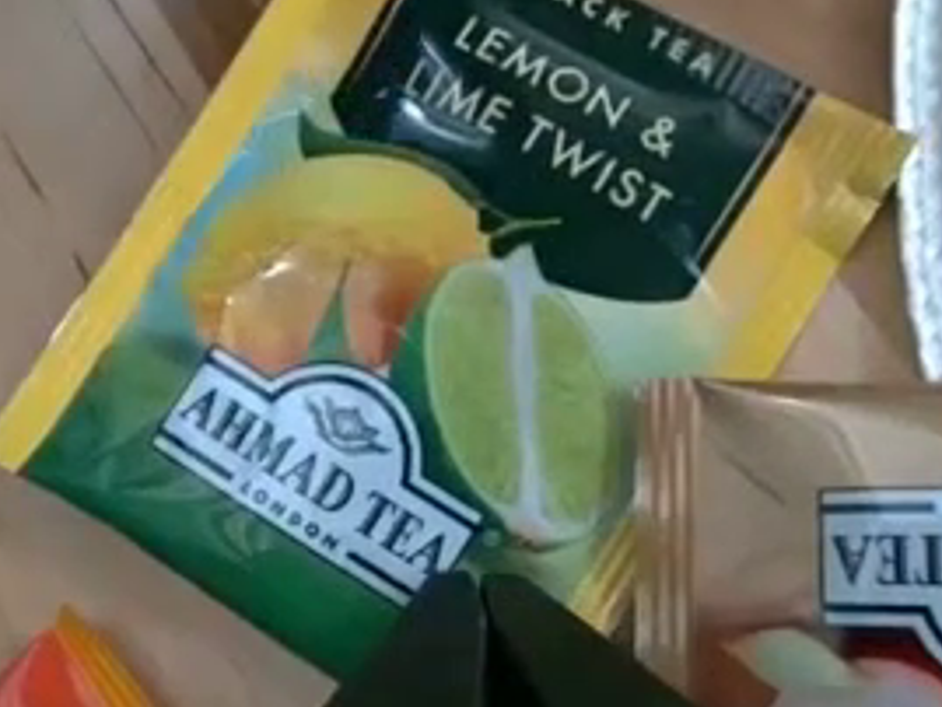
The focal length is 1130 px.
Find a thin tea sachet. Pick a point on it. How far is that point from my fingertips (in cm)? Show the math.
Where the fingertips would meet: at (493, 617), depth ≈ 10.9 cm
Thin tea sachet: at (509, 208), depth ≈ 11.7 cm
Forward = object depth - fingertip depth = 11.7 - 10.9 = 0.8 cm
Right of the fingertips ≈ 0.3 cm
Down from the fingertips ≈ -4.1 cm
Distance = √(forward² + right² + down²) = √(0.8² + 0.3² + (-4.1)²) = 4.2 cm
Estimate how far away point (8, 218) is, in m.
0.137
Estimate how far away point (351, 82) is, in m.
0.125
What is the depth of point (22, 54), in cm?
14.3
